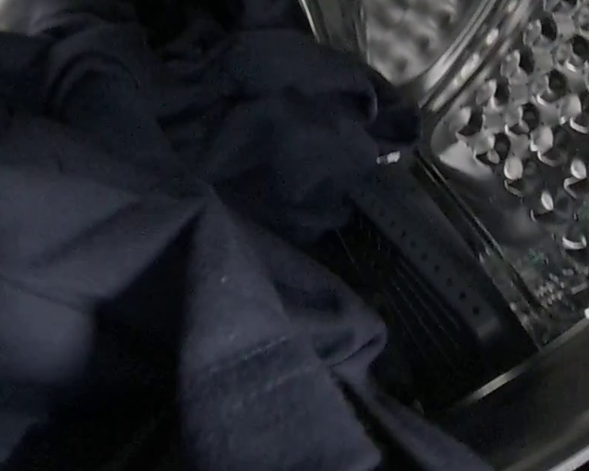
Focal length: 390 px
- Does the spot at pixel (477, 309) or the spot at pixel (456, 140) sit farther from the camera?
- The spot at pixel (456, 140)
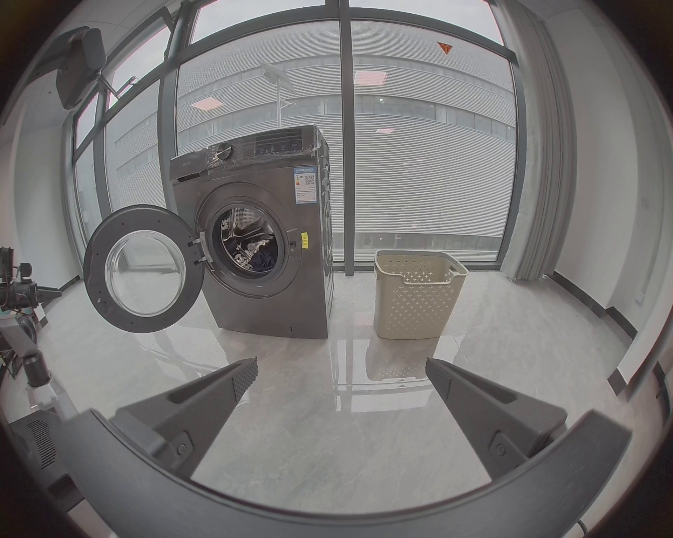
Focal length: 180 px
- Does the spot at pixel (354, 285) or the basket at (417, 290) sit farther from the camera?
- The spot at pixel (354, 285)
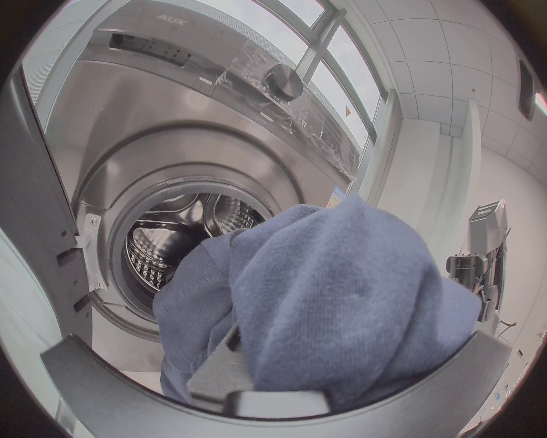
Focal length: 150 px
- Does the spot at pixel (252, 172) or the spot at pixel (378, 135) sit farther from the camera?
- The spot at pixel (378, 135)
